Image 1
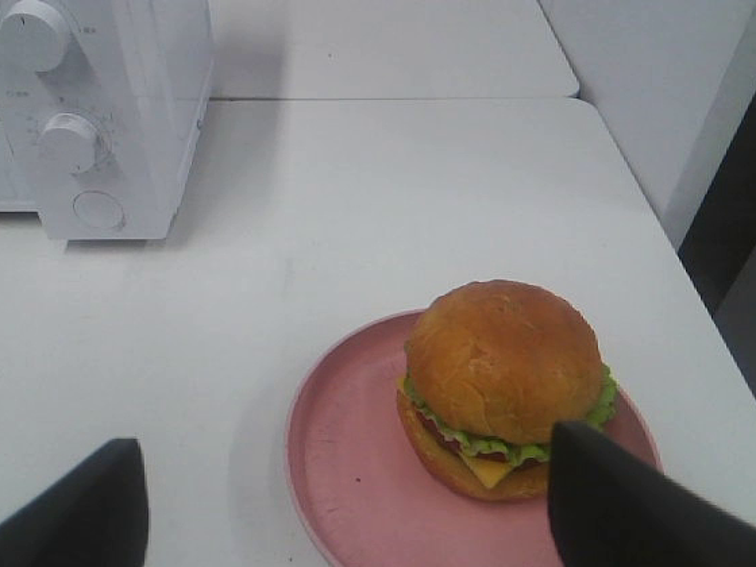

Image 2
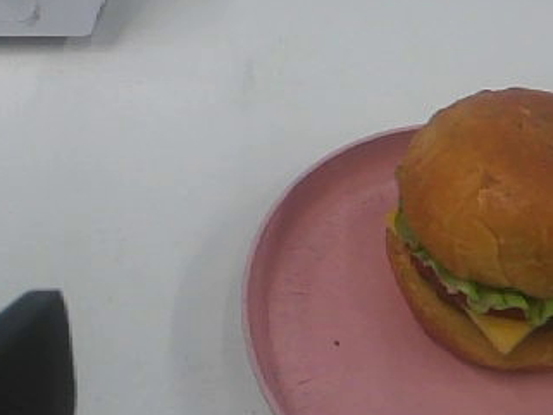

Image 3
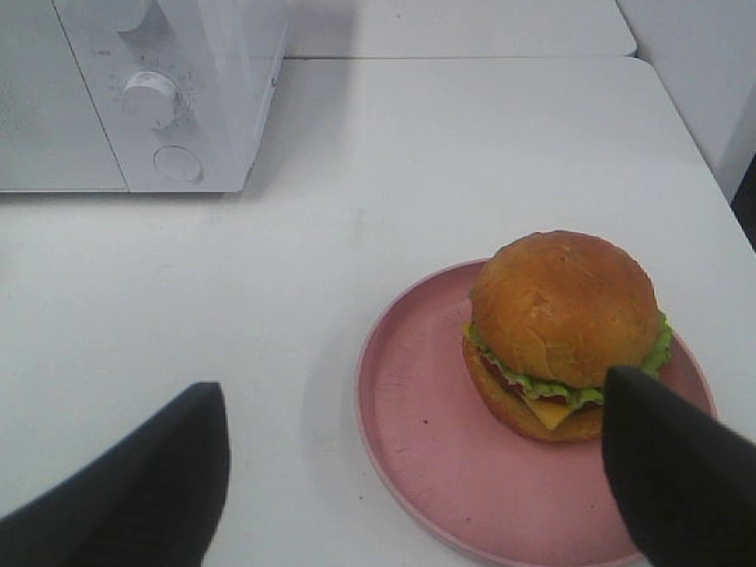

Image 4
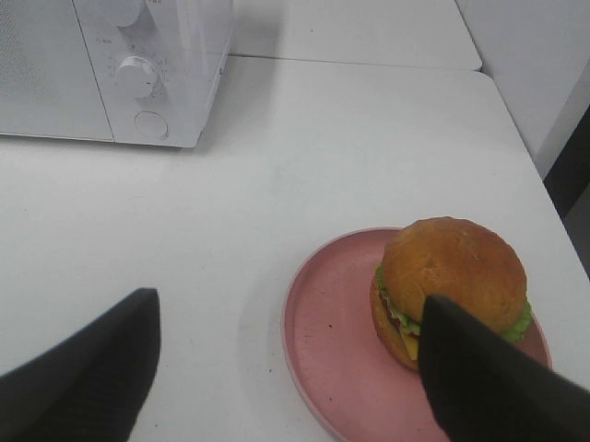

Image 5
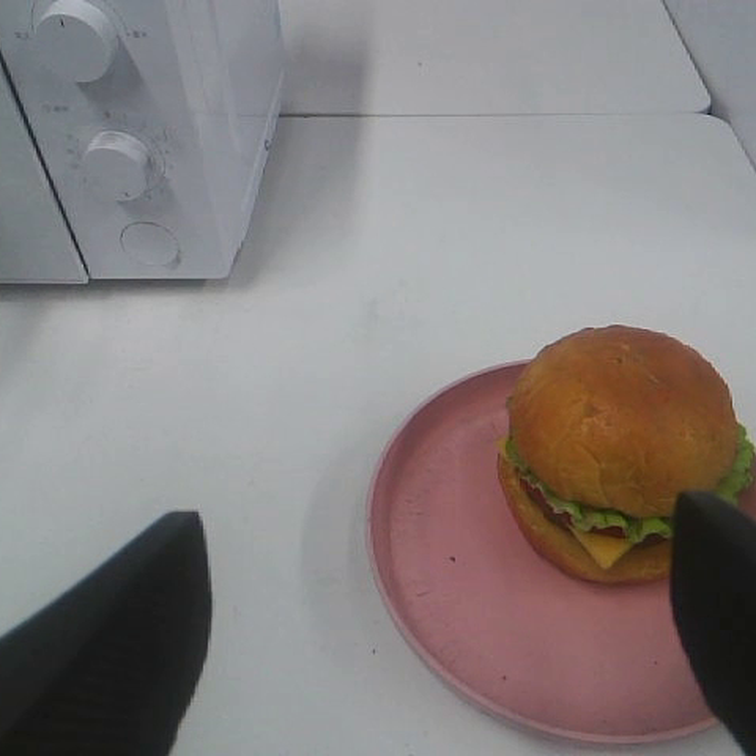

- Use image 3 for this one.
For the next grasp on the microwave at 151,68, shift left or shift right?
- left
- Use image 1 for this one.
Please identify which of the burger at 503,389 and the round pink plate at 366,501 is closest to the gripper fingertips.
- the burger
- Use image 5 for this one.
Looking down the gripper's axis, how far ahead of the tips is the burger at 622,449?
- ~20.0 centimeters
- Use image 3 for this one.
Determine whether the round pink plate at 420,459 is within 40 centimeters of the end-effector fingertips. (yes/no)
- yes
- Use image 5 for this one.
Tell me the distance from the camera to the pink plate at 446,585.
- ~38.3 centimeters
